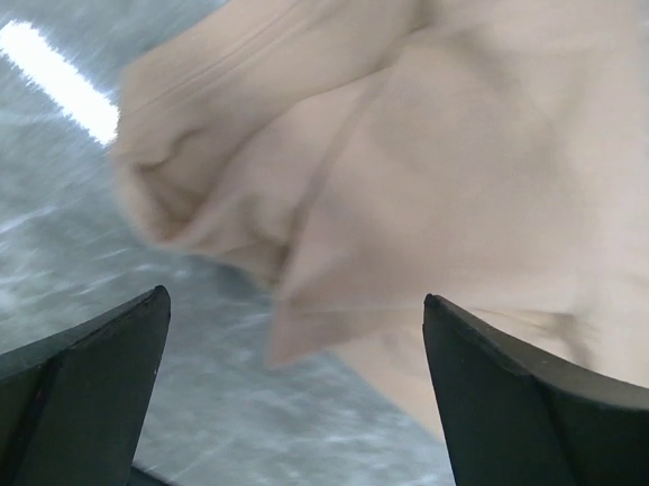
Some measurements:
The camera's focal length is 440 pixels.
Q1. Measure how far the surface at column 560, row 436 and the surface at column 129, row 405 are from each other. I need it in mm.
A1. Around 102 mm.

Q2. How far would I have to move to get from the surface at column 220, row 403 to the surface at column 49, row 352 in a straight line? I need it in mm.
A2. Around 190 mm.

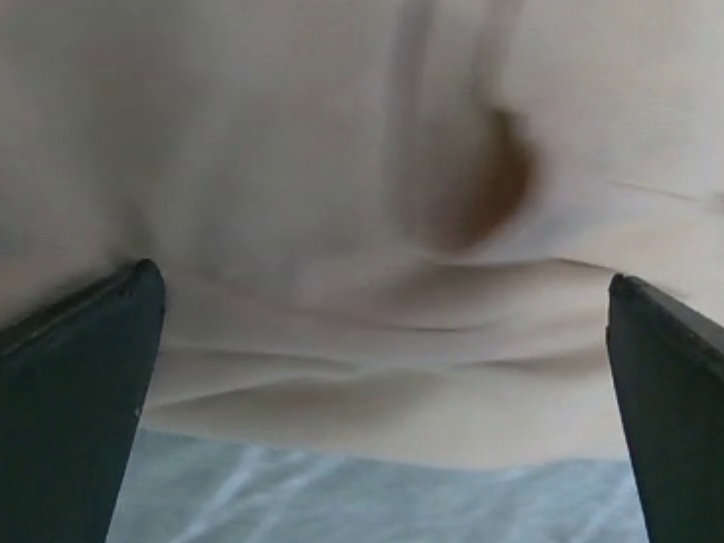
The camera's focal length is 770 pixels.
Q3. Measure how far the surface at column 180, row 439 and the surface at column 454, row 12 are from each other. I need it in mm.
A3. Around 119 mm.

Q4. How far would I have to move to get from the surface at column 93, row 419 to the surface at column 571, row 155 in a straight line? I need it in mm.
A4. Around 136 mm.

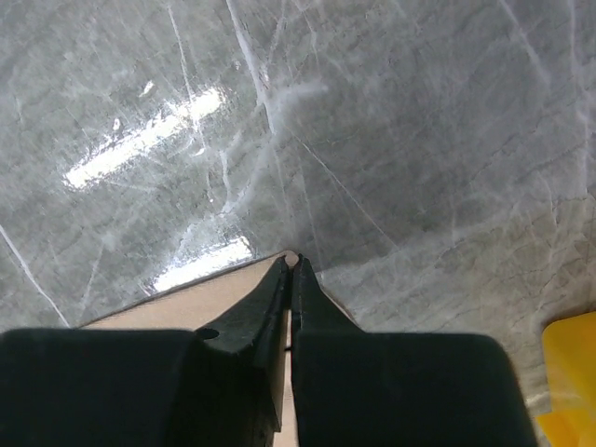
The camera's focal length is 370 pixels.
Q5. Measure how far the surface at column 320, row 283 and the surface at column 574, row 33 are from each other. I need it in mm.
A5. Around 121 mm.

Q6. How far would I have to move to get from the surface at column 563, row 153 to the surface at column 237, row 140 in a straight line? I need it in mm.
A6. Around 115 mm.

